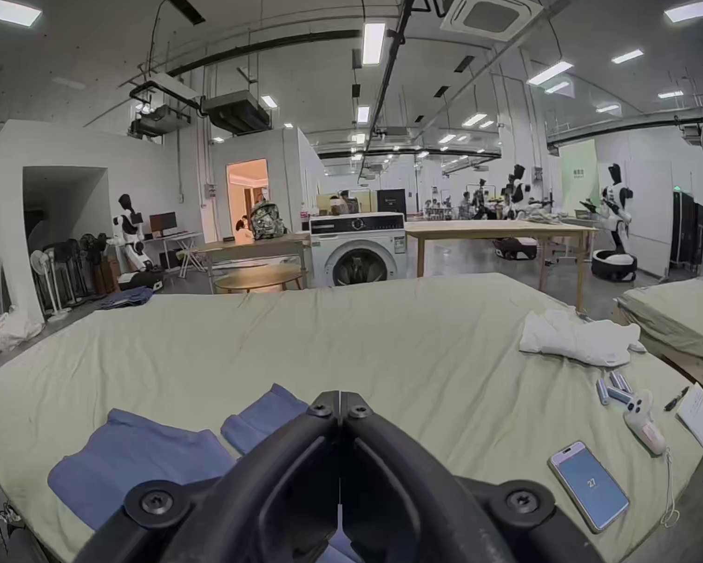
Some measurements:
Between the point at 148,309 and the point at 128,360, the one lying at greater depth is the point at 148,309.
Between the point at 360,262 and the point at 490,98, the one lying at greater depth is the point at 490,98.
Between the point at 184,275 and the point at 350,45, the one lying at greater depth is the point at 350,45.
The depth of the point at 238,177 is six hundred thirty-three centimetres.
